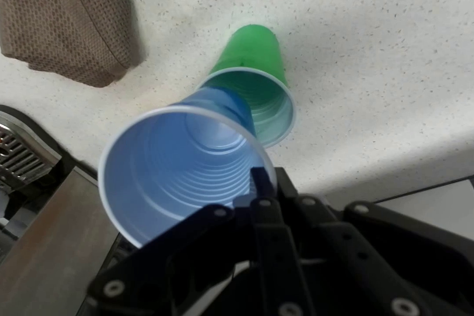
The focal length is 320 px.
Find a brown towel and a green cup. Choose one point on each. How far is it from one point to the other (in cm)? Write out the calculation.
Brown towel: pixel (66, 35), depth: about 33.9 cm
Green cup: pixel (249, 47), depth: about 27.8 cm
Difference in the image plane: about 18.8 cm
Depth difference = 33.9 - 27.8 = 6.1 cm
Straight-line distance = sqrt(difference in the image plane^2 + depth difference^2) = sqrt(18.8^2 + 6.1^2) = 19.8 cm
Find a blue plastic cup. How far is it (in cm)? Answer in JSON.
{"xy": [181, 157], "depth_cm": 24.1}
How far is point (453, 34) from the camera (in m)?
0.32
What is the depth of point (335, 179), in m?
0.49
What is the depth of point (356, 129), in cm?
42.0
